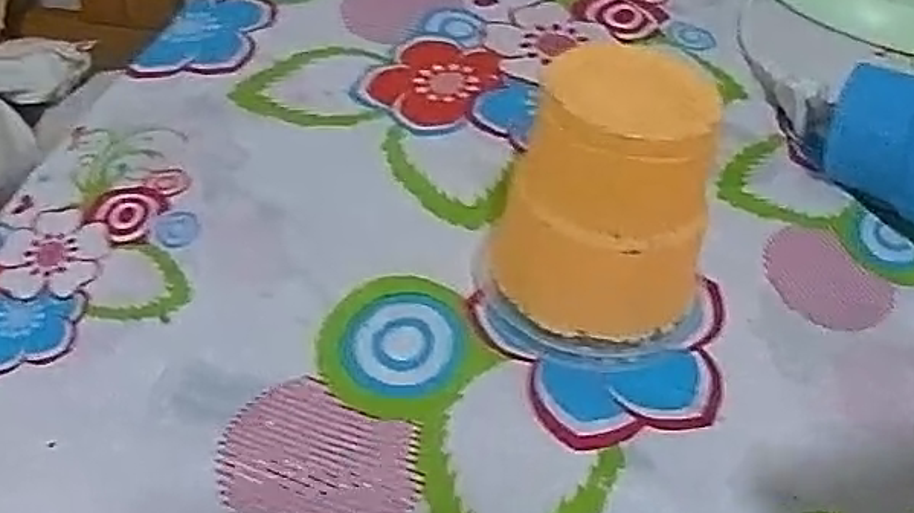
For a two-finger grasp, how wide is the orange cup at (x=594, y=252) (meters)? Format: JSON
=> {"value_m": 0.058}
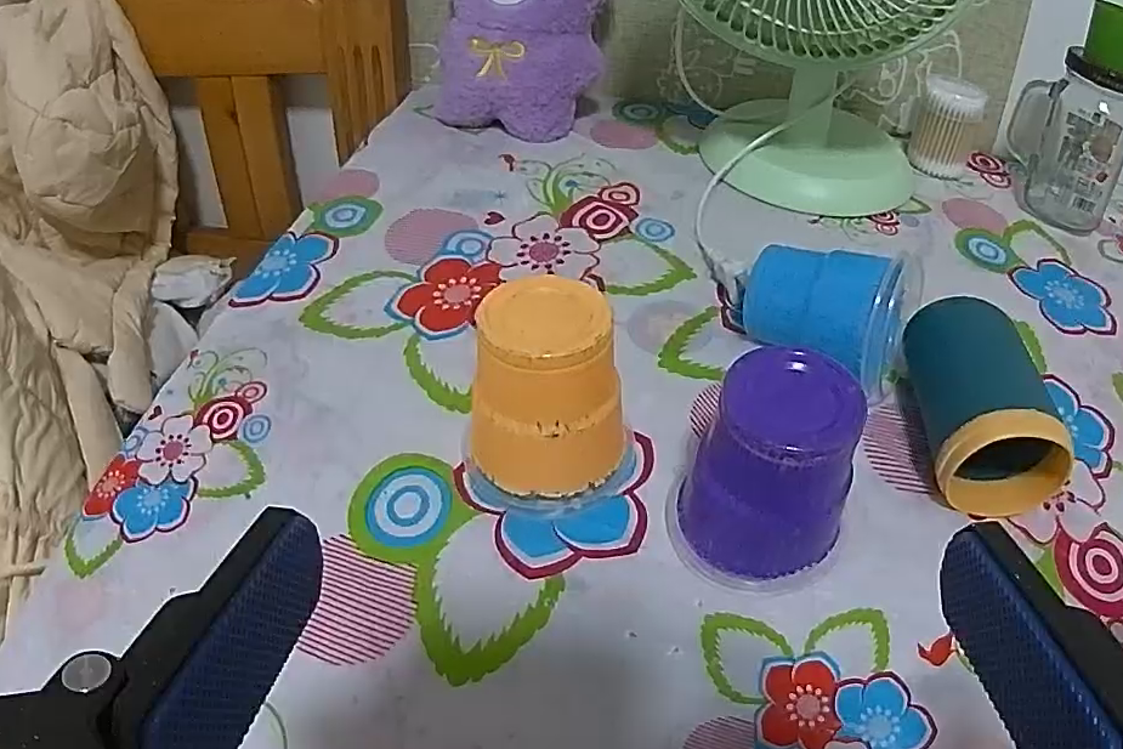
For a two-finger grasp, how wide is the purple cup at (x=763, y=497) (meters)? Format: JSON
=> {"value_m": 0.058}
